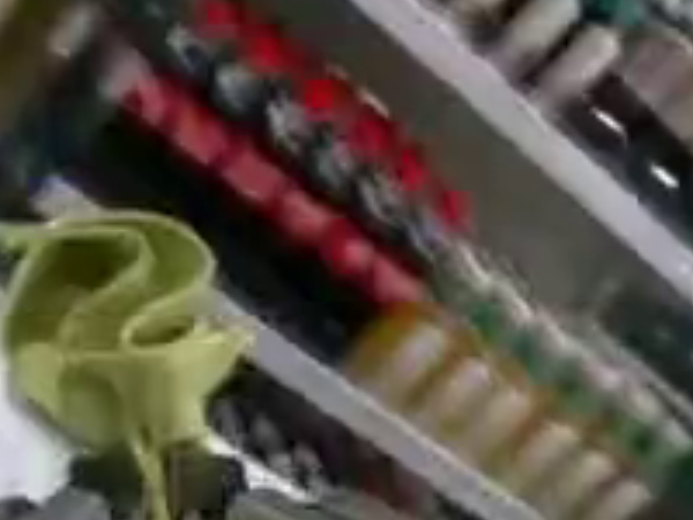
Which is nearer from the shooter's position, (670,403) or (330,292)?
(330,292)

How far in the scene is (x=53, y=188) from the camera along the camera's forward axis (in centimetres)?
108.8

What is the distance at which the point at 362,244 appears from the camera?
4.119 feet

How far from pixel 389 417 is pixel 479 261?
0.202 m

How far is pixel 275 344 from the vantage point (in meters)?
1.236

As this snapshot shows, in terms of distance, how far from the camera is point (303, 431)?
1.513 meters

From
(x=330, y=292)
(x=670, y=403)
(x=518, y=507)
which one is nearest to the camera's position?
(x=330, y=292)

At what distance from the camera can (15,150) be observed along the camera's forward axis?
0.974m

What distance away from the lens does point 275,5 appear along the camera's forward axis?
1.420m

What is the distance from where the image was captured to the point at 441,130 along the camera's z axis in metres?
1.596

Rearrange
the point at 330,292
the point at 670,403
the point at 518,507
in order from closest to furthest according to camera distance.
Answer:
the point at 330,292
the point at 518,507
the point at 670,403

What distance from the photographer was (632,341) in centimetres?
174.8

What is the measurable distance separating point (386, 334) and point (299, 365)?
0.386ft

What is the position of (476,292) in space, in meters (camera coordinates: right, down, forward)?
(0.134, 0.034, 1.322)

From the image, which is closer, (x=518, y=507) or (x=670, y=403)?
(x=518, y=507)

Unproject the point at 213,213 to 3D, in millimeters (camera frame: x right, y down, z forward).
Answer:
(-140, -49, 1192)

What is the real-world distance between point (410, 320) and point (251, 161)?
0.273m

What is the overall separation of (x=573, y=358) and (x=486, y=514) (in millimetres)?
207

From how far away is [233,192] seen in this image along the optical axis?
3.891 feet

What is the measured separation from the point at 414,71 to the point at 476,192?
0.227m

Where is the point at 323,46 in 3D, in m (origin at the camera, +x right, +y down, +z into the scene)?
(-0.032, -0.271, 1.474)

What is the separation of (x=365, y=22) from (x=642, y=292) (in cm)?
61.4
